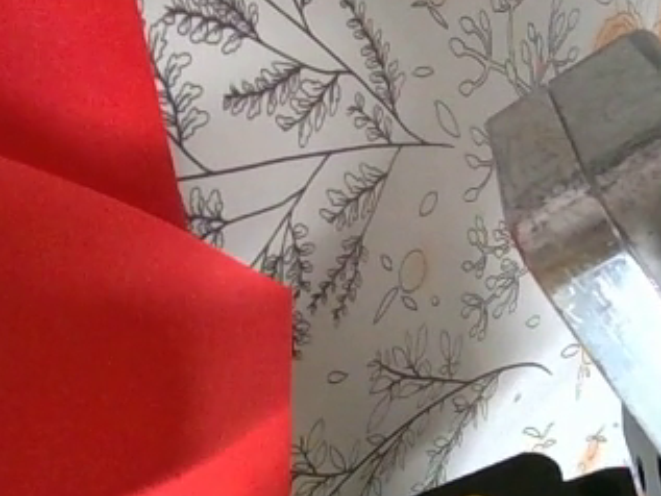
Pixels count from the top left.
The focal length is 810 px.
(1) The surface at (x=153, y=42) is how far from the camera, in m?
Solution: About 0.109 m from the camera.
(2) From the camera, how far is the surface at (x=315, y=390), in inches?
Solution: I'd estimate 5.8 in.
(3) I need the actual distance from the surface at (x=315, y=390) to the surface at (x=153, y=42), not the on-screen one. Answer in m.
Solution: Approximately 0.070 m.
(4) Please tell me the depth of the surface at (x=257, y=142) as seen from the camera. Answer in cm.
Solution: It's about 12.7 cm away.
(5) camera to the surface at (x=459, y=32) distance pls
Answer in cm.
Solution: I'd say 16.4 cm.
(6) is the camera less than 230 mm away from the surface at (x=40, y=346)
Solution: yes
